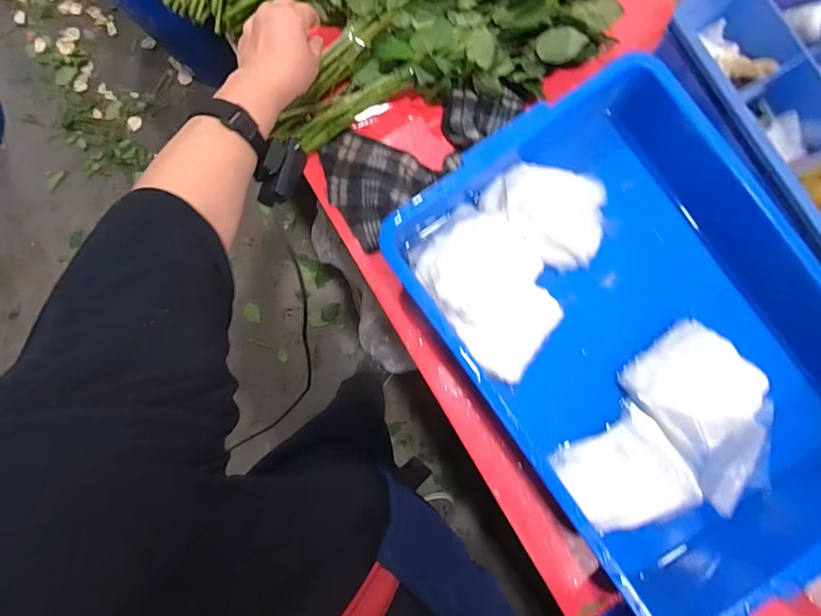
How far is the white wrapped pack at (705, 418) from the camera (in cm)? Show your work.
Edge pixels: (656, 340), (765, 484)
Actual size ≈ 22.4 cm
Size in the image = √((765 − 656)² + (484 − 340)²) = 181 px
Focal length ≈ 410 px
Depth = focal length × actual size ÷ size in the image = 410 × 22.4 ÷ 181 = 50.7 cm
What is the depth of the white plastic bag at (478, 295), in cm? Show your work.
Edge pixels: (434, 235), (531, 362)
Actual size ≈ 21.1 cm
Size in the image = √((531 − 434)² + (362 − 235)²) = 160 px
Depth = focal length × actual size ÷ size in the image = 410 × 21.1 ÷ 160 = 54.1 cm
